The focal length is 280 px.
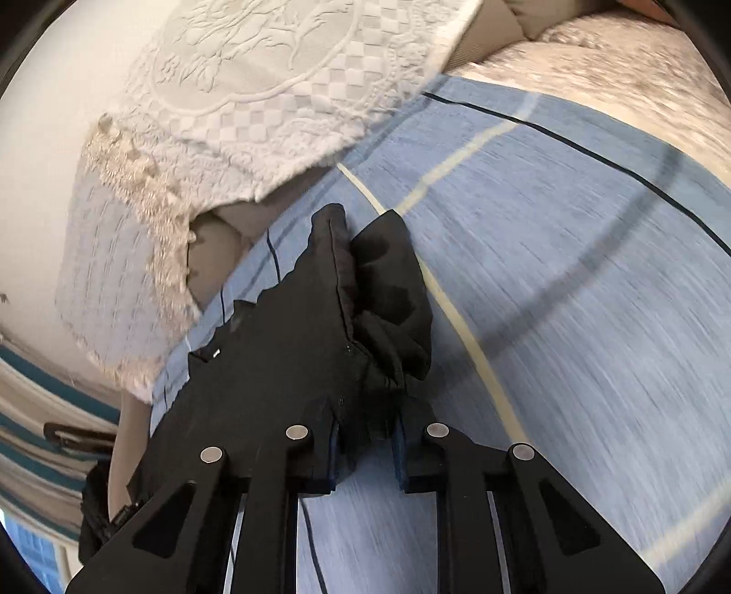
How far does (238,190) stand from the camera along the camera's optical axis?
1.381 feet

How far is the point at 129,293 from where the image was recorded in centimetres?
48.5

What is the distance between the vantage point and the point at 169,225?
0.435m

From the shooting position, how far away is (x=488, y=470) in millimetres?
62

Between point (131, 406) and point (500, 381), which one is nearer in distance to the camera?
point (500, 381)

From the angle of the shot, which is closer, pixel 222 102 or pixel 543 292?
pixel 543 292

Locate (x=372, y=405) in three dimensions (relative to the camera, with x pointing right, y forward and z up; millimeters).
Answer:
(4, 111, -41)

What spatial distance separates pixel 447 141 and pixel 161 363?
0.810 m

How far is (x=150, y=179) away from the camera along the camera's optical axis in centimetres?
39.0

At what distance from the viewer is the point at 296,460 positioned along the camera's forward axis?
0.070m

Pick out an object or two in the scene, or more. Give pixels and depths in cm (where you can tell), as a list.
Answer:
- white embossed cover (274, 68)
- blue blanket (571, 297): 11.9 cm

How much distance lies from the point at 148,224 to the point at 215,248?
161 mm

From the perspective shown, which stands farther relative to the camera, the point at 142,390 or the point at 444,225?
the point at 142,390

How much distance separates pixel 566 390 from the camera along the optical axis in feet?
0.340

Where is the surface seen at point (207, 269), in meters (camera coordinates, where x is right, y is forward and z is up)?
(-0.315, 0.502, 0.070)

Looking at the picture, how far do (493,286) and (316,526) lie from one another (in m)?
0.203

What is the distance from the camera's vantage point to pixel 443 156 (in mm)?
234

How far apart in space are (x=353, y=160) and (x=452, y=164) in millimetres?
183
